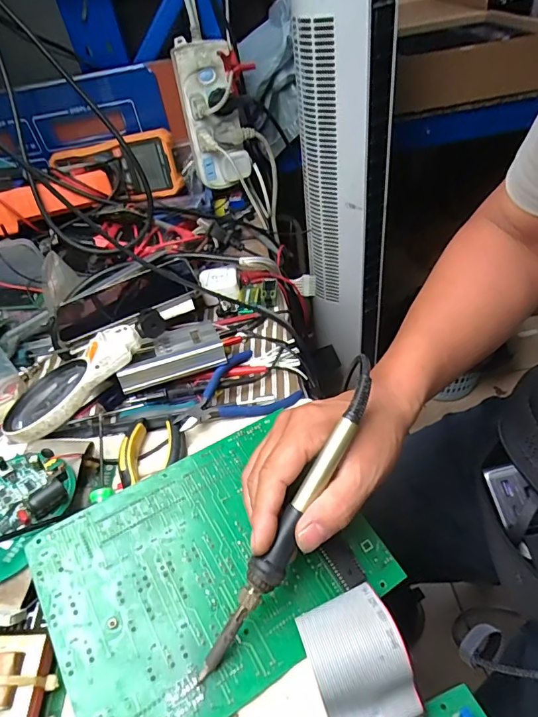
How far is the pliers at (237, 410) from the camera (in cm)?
43.7
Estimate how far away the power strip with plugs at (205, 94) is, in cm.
64.3
